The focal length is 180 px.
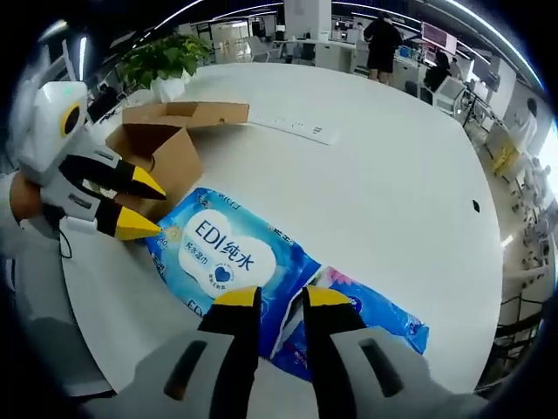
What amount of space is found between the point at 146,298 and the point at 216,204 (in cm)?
15.7

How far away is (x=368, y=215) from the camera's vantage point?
0.222 meters

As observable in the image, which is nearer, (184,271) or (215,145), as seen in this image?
(184,271)

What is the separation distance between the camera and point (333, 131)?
1.092ft

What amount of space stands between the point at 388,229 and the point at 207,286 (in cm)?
22.0

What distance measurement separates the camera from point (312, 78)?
555 millimetres

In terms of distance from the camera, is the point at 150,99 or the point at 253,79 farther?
the point at 150,99

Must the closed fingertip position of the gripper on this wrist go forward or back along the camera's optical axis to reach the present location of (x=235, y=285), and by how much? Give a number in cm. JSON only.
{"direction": "forward", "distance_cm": 1.9}

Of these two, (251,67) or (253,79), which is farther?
(251,67)

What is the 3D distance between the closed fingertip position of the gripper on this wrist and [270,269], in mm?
33

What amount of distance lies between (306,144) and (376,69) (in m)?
2.462

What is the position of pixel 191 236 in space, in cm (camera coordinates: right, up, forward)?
(-9.4, -3.2, 17.6)

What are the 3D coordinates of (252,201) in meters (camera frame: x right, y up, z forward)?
(-0.037, 0.007, 0.244)

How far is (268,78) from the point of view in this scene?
576mm

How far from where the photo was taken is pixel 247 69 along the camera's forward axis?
71.4cm

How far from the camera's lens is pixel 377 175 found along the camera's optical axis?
10.27 inches

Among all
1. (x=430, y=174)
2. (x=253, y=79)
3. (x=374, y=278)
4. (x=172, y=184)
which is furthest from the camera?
(x=253, y=79)

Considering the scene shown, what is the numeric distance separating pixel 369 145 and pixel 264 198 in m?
0.225

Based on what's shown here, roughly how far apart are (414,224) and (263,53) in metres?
3.121

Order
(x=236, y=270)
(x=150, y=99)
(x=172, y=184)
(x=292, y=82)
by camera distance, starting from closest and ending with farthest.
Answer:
(x=236, y=270) → (x=172, y=184) → (x=292, y=82) → (x=150, y=99)

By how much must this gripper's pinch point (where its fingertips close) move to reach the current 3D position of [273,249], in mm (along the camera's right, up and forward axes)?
(-18, 17, 37)

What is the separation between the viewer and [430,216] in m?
0.212

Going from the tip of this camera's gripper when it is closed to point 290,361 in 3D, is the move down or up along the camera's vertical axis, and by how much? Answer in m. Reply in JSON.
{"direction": "down", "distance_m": 0.065}

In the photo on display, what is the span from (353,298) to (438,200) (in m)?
0.250

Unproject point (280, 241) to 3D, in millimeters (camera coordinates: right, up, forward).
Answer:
(0, -32, 169)

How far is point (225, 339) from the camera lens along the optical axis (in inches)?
2.40

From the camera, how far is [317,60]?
85.97 inches
